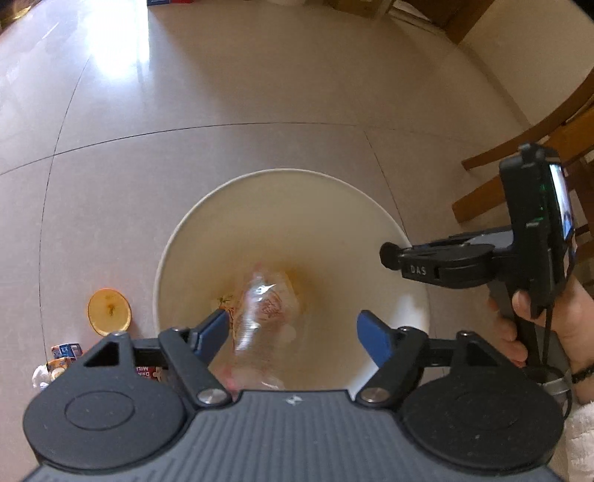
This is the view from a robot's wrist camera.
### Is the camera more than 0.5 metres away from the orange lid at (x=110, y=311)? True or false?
False.

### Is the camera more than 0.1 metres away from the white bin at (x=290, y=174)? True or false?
True.

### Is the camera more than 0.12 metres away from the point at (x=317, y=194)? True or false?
True.

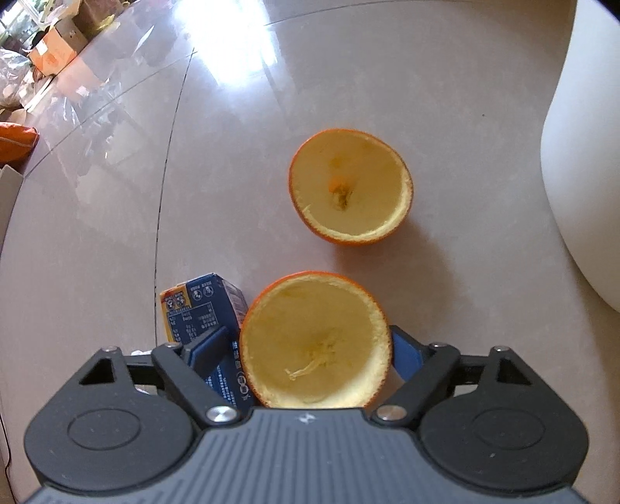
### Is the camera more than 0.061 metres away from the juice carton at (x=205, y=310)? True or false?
True.

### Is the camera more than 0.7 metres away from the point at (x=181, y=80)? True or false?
False.

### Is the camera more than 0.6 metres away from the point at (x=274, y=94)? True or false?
False.

